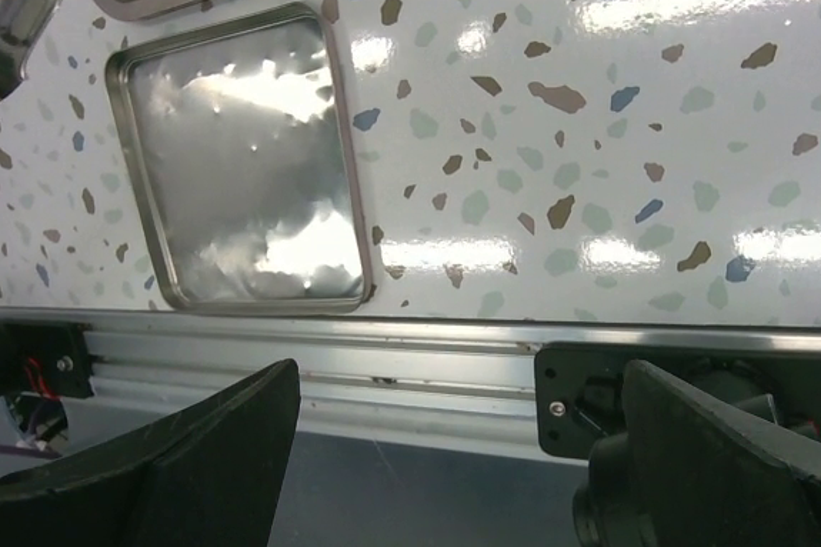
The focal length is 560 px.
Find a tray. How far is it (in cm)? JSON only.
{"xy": [230, 112], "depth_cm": 36.7}
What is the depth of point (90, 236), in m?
0.452
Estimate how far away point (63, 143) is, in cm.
43.3
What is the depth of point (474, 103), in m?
0.308
